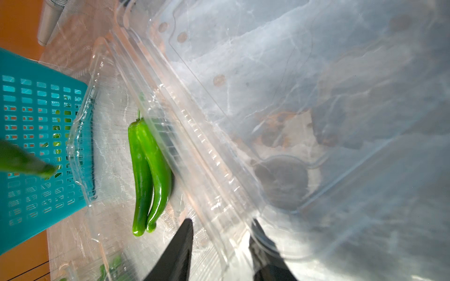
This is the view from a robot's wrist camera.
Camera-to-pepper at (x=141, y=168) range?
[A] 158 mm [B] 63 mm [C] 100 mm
A
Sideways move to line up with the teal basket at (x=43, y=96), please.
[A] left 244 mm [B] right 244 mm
A
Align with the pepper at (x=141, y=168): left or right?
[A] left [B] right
A
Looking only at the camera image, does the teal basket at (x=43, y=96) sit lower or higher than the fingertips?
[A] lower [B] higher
B
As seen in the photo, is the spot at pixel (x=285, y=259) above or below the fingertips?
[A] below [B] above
A
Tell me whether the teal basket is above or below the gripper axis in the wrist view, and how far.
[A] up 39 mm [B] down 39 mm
A
